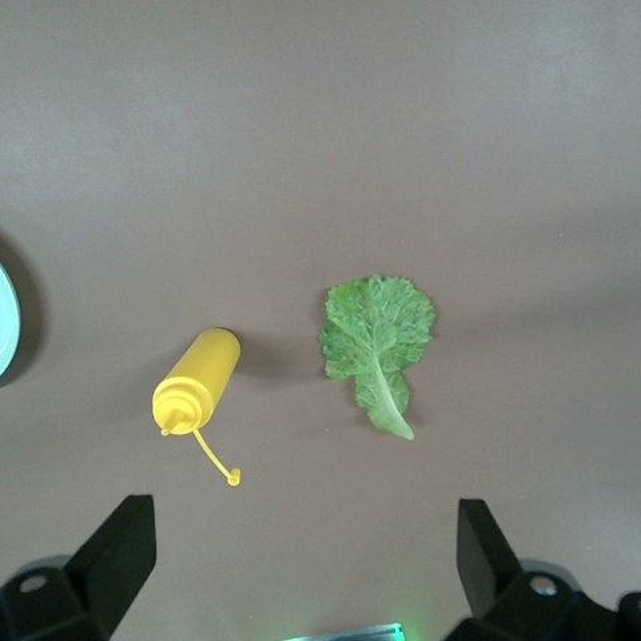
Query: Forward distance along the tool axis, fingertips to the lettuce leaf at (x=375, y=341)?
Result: 35.2 centimeters.
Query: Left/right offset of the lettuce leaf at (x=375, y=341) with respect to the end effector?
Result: Right 4.5 centimeters.
